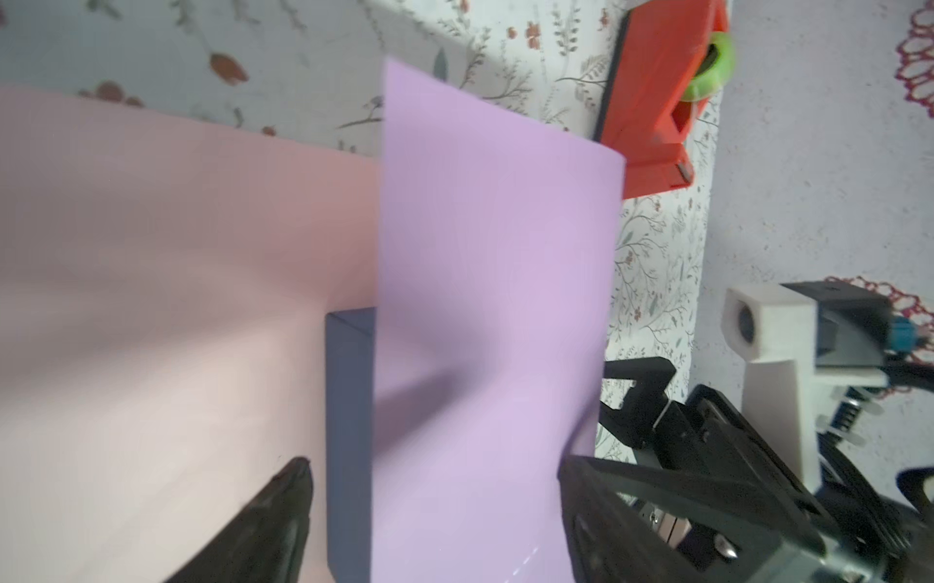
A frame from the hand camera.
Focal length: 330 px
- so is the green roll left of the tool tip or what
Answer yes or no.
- no
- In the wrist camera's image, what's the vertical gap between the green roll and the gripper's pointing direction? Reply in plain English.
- The vertical component of the green roll's offset from the gripper axis, in the wrist image, is 4 inches up.
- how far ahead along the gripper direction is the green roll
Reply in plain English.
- The axial distance from the jaws to the green roll is 9 inches.
